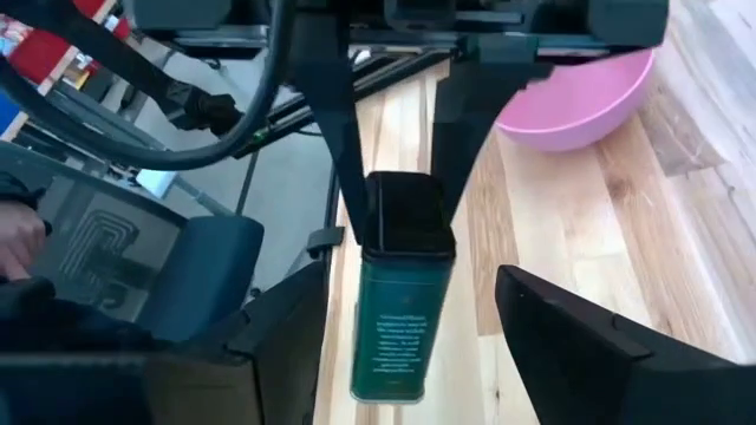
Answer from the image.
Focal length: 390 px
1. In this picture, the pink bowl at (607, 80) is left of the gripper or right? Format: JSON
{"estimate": "right"}
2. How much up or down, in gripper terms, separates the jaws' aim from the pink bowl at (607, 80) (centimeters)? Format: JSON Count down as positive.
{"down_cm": -4.8}
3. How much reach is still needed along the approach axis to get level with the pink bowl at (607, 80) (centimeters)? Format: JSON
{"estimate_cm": 29.4}
